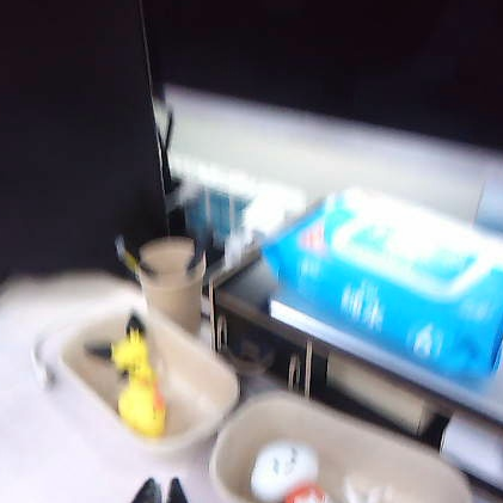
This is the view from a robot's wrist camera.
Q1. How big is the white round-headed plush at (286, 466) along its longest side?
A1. ~5.9 centimetres.

